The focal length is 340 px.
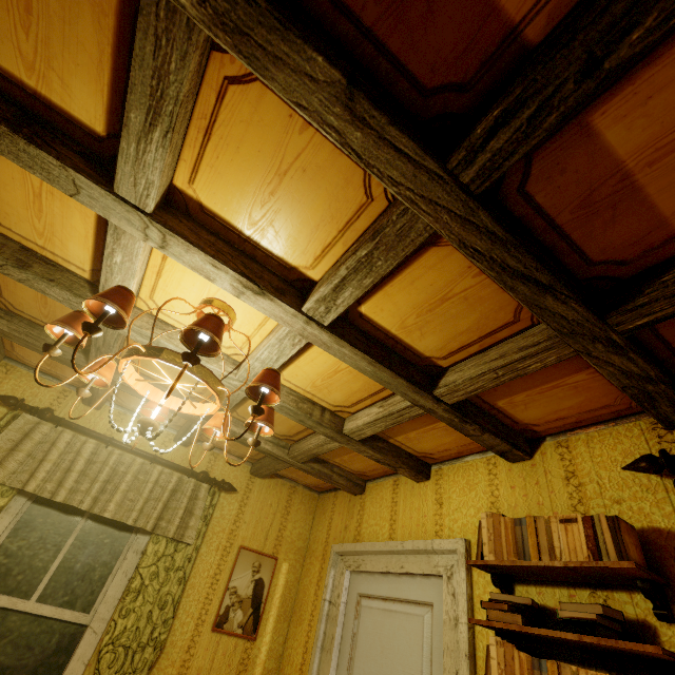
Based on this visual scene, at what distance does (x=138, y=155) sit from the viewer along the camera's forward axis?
3.77ft

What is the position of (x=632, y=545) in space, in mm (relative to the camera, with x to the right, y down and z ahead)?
(1237, 874, 1416)

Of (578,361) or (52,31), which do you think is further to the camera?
(578,361)

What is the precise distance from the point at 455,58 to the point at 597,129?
0.44 metres

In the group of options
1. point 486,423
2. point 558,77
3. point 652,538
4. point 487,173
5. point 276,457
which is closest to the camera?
point 558,77

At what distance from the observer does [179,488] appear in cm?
305

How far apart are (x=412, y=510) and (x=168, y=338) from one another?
2226 mm

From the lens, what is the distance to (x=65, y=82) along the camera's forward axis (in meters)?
1.13

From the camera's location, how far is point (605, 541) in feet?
4.71

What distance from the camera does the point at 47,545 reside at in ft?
8.54

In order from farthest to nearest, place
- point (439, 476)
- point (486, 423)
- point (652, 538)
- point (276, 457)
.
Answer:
point (276, 457)
point (439, 476)
point (486, 423)
point (652, 538)

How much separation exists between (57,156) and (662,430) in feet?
9.42

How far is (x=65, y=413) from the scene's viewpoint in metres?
2.96

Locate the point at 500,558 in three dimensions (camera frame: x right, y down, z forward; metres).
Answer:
(0.84, 1.14, 1.75)

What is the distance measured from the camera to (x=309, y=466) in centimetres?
309

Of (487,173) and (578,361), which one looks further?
(578,361)

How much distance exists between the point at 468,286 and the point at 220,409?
1979 mm

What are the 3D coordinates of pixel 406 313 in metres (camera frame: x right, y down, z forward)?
(0.33, -0.11, 1.59)

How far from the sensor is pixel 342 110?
3.01 ft

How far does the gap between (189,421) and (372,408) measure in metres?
1.78

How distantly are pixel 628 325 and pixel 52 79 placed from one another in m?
2.20

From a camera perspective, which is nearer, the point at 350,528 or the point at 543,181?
the point at 543,181

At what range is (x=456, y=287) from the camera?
56.1 inches
